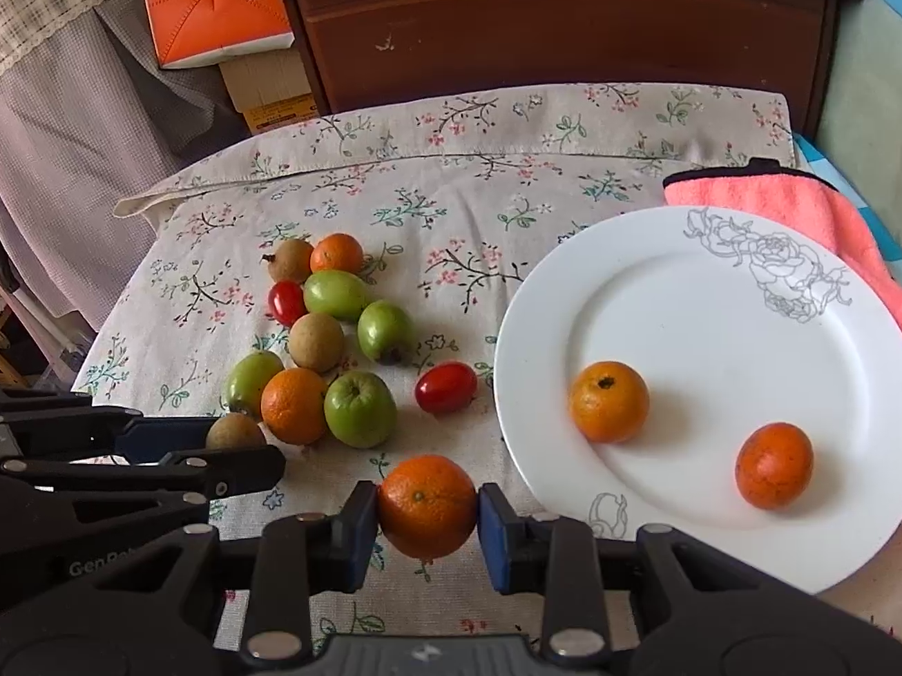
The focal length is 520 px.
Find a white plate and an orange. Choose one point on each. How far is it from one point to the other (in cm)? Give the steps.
White plate: pixel (708, 338), depth ≈ 21.2 cm
Orange: pixel (427, 507), depth ≈ 13.1 cm
Offset in the image plane ≈ 14.0 cm
Depth offset = 21.2 − 13.1 = 8.1 cm
Total distance = √(offset in the image plane² + depth offset²) = √(14.0² + 8.1²) = 16.2 cm
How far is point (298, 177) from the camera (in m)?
0.386
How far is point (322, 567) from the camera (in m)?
0.094
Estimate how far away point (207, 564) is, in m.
0.078
